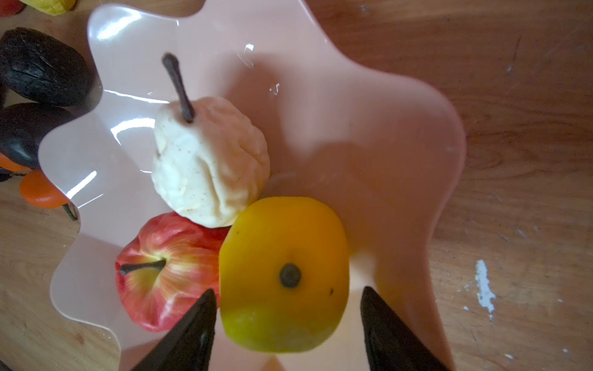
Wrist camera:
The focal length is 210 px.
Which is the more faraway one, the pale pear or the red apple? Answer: Looks like the red apple.
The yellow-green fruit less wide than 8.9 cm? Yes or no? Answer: yes
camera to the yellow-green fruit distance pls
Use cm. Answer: It's about 7.0 cm away.
